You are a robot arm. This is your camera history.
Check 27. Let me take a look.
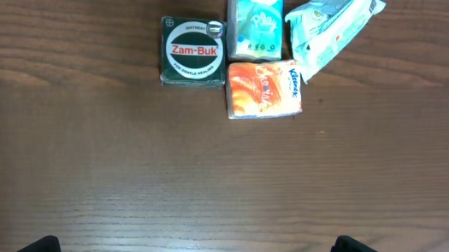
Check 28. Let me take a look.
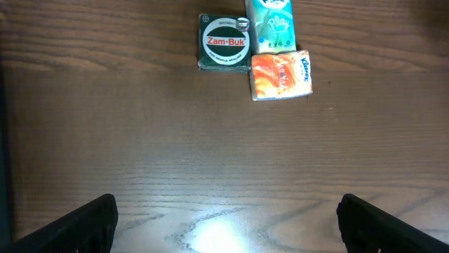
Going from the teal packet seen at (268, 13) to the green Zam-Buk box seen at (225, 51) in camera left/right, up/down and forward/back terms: 2.0 inches left, 1.8 inches down and 0.1 inches forward.
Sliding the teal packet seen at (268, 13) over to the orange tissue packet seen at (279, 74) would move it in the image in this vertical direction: down.
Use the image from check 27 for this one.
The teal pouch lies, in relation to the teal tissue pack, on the right side of it in the image.
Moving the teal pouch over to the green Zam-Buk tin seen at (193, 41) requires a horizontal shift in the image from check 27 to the left.
